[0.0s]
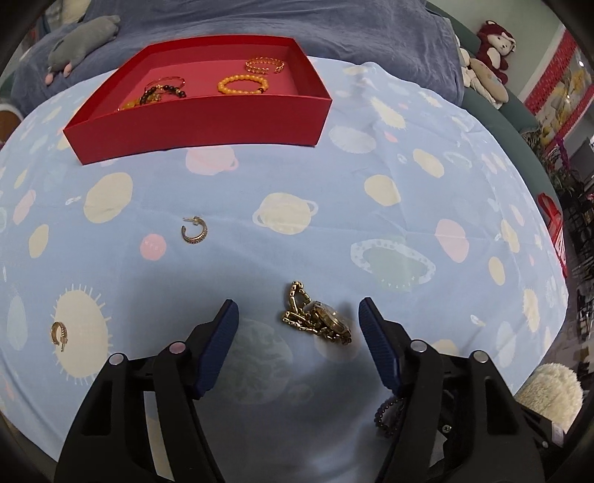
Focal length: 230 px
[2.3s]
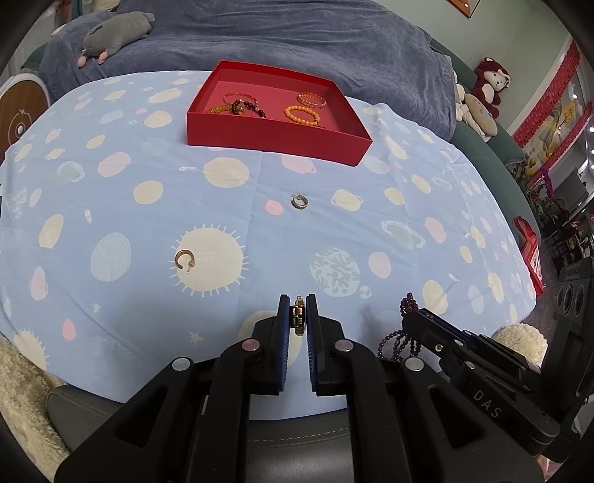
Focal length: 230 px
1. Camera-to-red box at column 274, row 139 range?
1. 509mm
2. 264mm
2. 264mm
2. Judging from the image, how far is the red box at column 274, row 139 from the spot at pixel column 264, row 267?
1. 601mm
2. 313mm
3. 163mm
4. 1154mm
3. 163mm
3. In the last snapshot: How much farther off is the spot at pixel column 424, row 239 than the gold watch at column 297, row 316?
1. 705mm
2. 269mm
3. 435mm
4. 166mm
4. 166mm
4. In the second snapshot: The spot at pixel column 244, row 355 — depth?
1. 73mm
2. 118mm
1. 73mm
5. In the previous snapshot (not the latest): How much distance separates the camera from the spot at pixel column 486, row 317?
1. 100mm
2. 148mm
2. 148mm
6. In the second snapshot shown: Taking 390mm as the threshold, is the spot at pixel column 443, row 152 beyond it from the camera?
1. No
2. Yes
2. Yes
